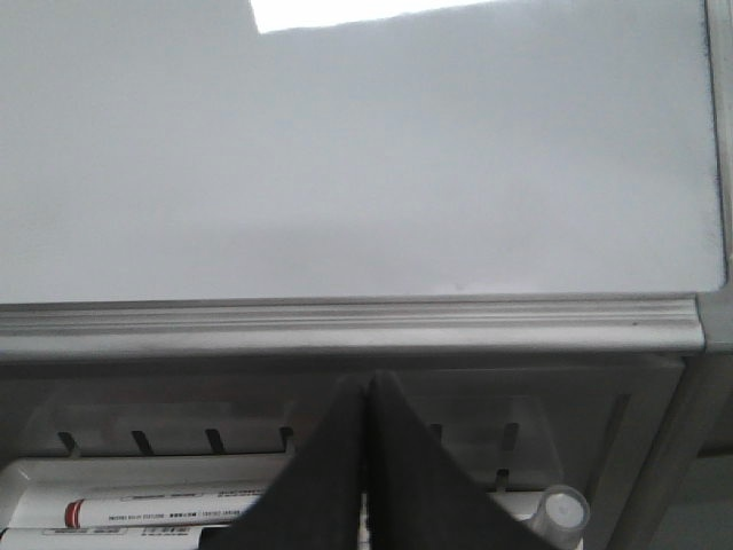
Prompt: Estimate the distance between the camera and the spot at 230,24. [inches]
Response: 7.9 in

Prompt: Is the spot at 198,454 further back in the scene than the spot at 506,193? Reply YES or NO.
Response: YES

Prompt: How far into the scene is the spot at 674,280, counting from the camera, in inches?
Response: 7.4 in

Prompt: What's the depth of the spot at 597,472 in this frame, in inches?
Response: 12.1 in

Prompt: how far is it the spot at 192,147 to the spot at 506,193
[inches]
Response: 4.3 in

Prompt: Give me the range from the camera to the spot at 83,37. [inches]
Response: 8.0 in

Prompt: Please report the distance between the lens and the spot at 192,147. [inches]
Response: 7.8 in

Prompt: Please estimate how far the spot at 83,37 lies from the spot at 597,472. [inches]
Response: 12.4 in

